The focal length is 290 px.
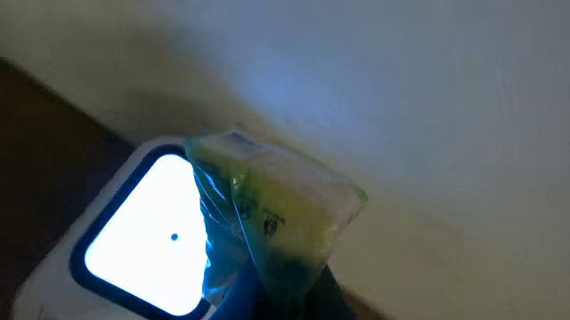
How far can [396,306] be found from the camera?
0.908ft

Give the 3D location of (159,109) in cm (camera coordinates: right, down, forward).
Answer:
(-9.8, -3.9, 22.9)

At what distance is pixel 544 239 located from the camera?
0.184 metres

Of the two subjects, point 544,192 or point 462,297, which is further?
point 462,297

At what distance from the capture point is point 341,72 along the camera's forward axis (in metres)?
0.166

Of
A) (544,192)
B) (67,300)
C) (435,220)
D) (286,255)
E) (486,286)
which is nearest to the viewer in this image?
(286,255)

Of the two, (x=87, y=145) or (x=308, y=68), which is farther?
(x=87, y=145)

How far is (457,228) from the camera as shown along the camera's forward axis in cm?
20.1

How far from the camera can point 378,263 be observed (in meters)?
0.250

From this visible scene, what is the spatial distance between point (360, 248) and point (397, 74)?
15.2 centimetres

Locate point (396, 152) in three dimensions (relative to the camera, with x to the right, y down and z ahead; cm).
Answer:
(7.3, -0.4, 18.3)

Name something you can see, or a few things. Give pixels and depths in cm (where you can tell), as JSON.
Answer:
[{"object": "packet", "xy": [266, 213]}, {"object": "glowing scanner", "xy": [134, 240], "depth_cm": 14.8}]

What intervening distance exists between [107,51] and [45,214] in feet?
0.408

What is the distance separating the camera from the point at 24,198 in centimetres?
19.7

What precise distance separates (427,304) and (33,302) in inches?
11.24

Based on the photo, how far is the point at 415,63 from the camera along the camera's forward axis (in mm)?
150

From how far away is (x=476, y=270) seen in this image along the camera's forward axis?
21.8cm
